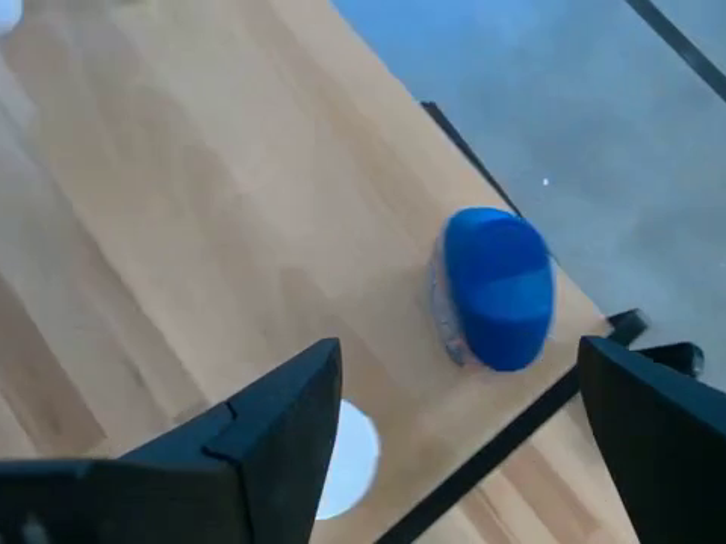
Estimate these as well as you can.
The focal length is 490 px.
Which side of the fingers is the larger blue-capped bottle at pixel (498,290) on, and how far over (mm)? 18 millimetres right.
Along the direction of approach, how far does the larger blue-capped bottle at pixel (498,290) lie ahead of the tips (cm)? 7.4 centimetres.
